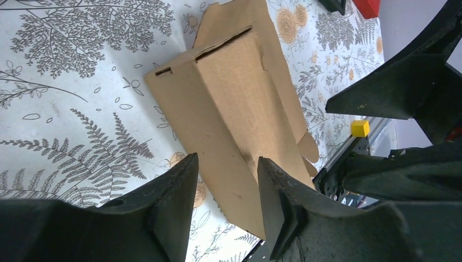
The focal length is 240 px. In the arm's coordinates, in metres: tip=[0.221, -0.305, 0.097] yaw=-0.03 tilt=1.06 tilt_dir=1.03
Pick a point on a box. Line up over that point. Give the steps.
Box: pixel (222, 88)
Going straight down, the gripper lands at: (167, 152)
Error right in the picture ≈ -0.010 m (measured parallel to the ground, though from here the point appears right of the landing spot)
Error up in the picture ≈ 0.045 m
Picture right, in the arm's axes = (cos(yaw), sin(yaw)) = (cos(-0.03), sin(-0.03)) = (1.000, -0.030)
Picture up, in the arm's axes = (-sin(yaw), cos(yaw)) = (0.030, 1.000)
Move = error right × picture right + error up × picture up = -0.010 × (1.000, -0.030) + 0.045 × (0.030, 1.000) = (-0.009, 0.045) m
Target = tip + move = (0.221, -0.305) + (-0.009, 0.045) = (0.212, -0.260) m
Distance to move = √((-0.009)² + 0.045²) = 0.046 m
Lined up before the move (within 0.02 m)? 0.046 ≥ 0.02, so no
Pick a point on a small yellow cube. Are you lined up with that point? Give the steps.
Small yellow cube: pixel (360, 125)
Going straight down, the gripper lands at: (167, 152)
Error right in the picture ≈ 0.392 m
Error up in the picture ≈ 0.034 m
Picture right, in the arm's axes = (cos(yaw), sin(yaw)) = (cos(-0.03), sin(-0.03)) = (1.000, -0.030)
Picture up, in the arm's axes = (-sin(yaw), cos(yaw)) = (0.030, 1.000)
Move = error right × picture right + error up × picture up = 0.392 × (1.000, -0.030) + 0.034 × (0.030, 1.000) = (0.393, 0.022) m
Target = tip + move = (0.221, -0.305) + (0.393, 0.022) = (0.614, -0.283) m
Distance to move = √(0.393² + 0.022²) = 0.394 m
Lined up (within 0.02 m)? 0.394 ≥ 0.02, so no
